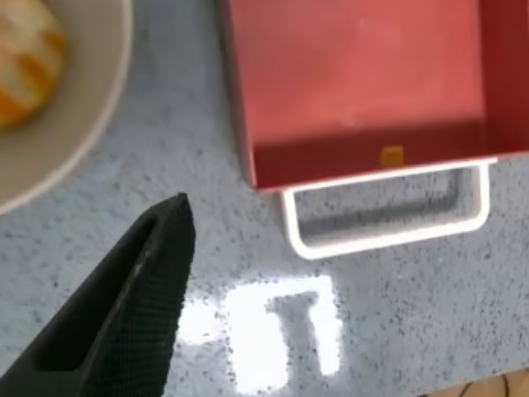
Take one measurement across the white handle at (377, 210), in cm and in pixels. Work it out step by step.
True span ≈ 14.9 cm
Opposite edges: (285, 227), (488, 191)
Span in the image = √((488 - 285)² + (227 - 191)²) = 206 px
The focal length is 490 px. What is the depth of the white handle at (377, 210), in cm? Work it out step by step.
Depth = focal length × true span / span in the image = 490 × 14.9 / 206 = 35.4 cm
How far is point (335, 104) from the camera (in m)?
0.352
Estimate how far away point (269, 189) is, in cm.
28.2
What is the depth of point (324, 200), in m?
0.361
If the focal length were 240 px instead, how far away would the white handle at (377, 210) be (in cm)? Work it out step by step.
Depth = focal length × true span / span in the image = 240 × 14.9 / 206 = 17.4 cm
